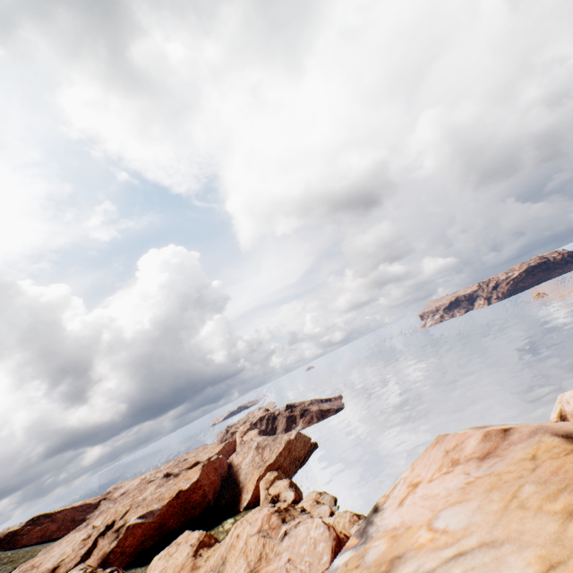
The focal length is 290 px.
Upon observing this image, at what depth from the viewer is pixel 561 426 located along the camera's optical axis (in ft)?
13.0

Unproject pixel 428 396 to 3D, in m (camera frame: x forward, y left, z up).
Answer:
(78.88, -39.07, -30.19)

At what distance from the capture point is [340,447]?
240 feet

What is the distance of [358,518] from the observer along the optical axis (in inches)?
1455

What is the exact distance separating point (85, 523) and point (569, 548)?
340 feet

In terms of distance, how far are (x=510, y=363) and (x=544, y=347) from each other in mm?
9124

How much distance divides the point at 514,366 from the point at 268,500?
6545 centimetres

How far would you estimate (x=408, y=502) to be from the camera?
5.06 meters

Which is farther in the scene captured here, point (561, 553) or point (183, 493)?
point (183, 493)

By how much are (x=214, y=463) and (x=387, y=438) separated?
44230 mm

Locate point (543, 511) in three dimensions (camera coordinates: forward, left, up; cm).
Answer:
(257, -230, -202)

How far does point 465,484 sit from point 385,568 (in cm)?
159

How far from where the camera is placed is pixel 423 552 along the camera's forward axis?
3311 mm

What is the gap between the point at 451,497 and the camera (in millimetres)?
4055

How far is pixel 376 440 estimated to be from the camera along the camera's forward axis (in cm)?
6725

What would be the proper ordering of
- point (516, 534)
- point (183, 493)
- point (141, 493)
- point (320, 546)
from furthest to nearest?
point (141, 493), point (183, 493), point (320, 546), point (516, 534)

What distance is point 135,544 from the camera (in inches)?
1986

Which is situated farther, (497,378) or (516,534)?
(497,378)

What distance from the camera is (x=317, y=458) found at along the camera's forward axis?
7306 centimetres

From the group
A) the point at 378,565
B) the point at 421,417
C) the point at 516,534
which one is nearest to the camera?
the point at 516,534

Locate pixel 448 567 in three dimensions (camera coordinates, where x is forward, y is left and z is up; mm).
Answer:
(2783, -1579, -2727)

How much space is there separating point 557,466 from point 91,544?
7947cm
